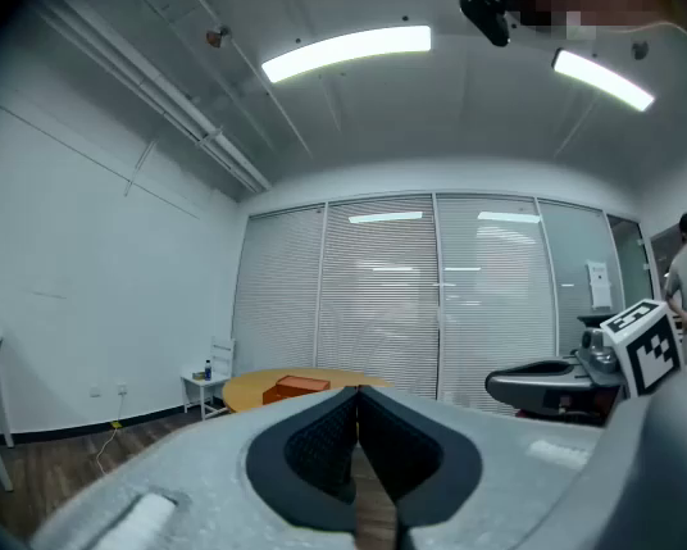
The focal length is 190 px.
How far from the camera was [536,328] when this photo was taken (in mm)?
1180

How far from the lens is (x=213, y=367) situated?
204.8cm

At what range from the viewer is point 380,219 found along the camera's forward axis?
6.230 feet

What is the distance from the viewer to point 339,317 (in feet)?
5.826

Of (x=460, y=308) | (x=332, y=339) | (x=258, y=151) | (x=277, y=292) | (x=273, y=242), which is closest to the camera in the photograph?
(x=460, y=308)

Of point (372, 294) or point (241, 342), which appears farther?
point (241, 342)

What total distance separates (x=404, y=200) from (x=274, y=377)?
1946mm

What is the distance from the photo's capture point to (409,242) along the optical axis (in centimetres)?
174.5

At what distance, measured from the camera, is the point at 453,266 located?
1.564 meters

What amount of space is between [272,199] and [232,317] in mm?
1582

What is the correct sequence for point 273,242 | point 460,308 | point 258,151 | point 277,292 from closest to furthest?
1. point 460,308
2. point 277,292
3. point 273,242
4. point 258,151

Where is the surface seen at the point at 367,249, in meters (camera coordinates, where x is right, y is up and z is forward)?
(0.227, 0.251, 1.859)

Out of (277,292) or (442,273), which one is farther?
(277,292)

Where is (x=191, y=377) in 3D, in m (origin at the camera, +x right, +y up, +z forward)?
(-1.657, -1.052, 1.640)

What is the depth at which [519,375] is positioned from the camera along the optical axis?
0.411 ft

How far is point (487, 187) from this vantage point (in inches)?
63.94

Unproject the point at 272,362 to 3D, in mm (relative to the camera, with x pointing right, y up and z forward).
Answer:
(-768, -909, 1883)

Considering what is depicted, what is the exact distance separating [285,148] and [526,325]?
3731 mm

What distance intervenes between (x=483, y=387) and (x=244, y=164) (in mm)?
3383

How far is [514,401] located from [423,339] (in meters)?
1.540

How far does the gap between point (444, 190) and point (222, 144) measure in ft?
7.710

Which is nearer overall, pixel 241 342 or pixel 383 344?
pixel 383 344

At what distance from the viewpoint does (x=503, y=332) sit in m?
1.282
